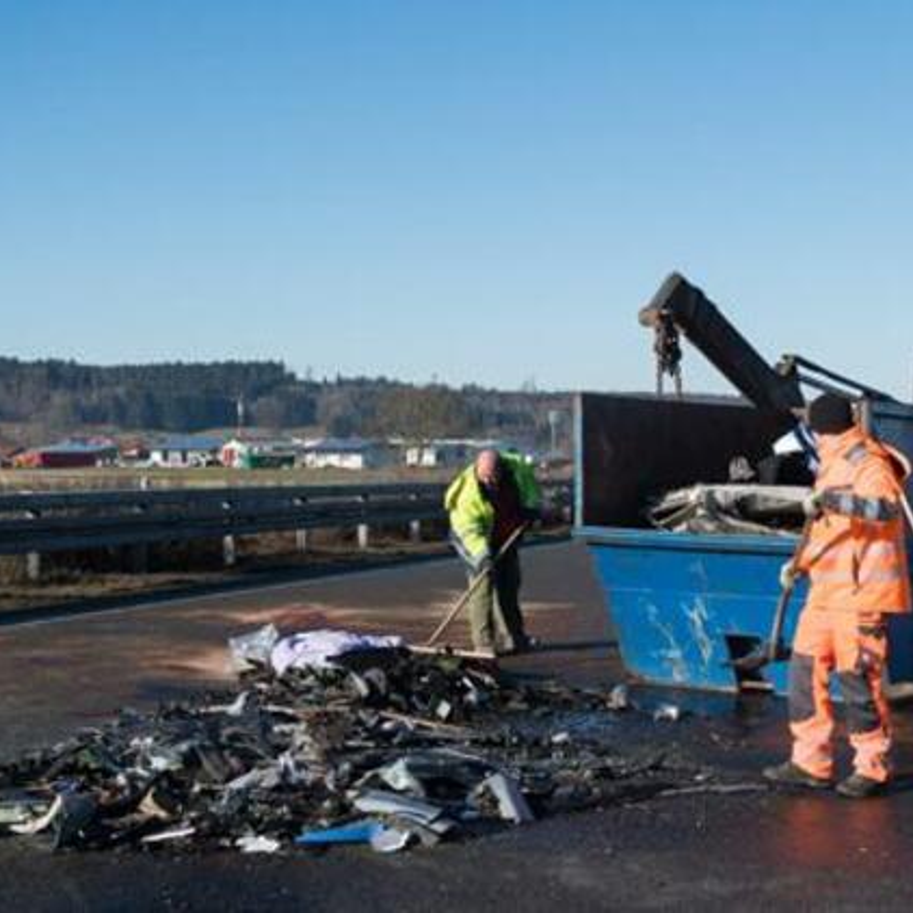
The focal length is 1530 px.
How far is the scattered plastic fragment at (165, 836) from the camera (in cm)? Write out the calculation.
Opposite edges: (140, 840), (196, 831)
Real size: about 20.2 cm
Apparent size = sqrt((196 - 140)^2 + (840 - 831)^2) = 57 px
Depth = focal length * real size / apparent size = 1530 * 20.2 / 57 = 542.2 cm
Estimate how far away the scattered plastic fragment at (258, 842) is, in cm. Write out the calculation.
Opposite edges: (235, 842), (281, 843)
Real size: about 16.3 cm
Apparent size = sqrt((281 - 235)^2 + (843 - 842)^2) = 46 px
Depth = focal length * real size / apparent size = 1530 * 16.3 / 46 = 542.2 cm
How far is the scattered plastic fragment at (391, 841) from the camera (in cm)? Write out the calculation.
Opposite edges: (369, 840), (412, 840)
Real size: about 15.5 cm
Apparent size = 412 - 369 = 43 px
Depth = focal length * real size / apparent size = 1530 * 15.5 / 43 = 551.5 cm
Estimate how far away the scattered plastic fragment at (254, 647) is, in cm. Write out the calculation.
Opposite edges: (229, 656), (280, 636)
Real size: about 33.0 cm
Apparent size = sqrt((280 - 229)^2 + (656 - 636)^2) = 55 px
Depth = focal length * real size / apparent size = 1530 * 33.0 / 55 = 918.0 cm
